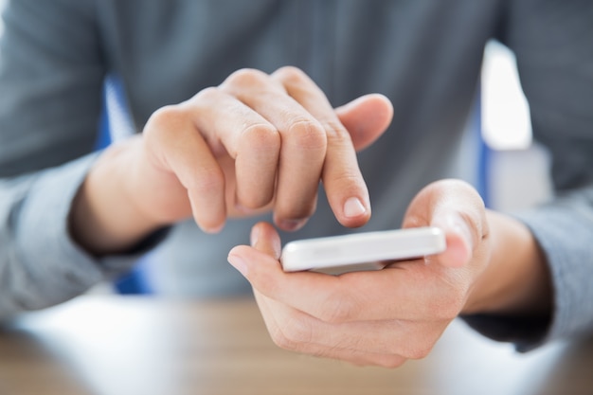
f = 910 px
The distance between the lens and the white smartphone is 34.3 centimeters.
